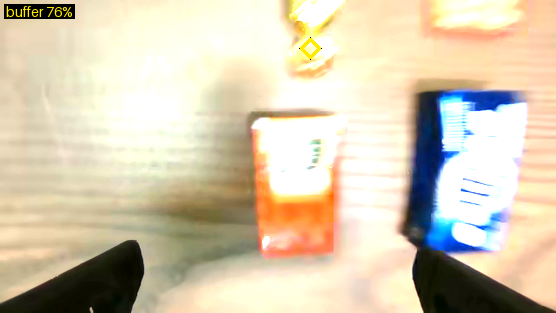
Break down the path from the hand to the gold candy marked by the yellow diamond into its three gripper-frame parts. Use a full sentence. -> Relative to the gripper's fingertips, the gold candy marked by the yellow diamond is positioned 13 millimetres to the right, 61 millimetres up and 74 millimetres forward.
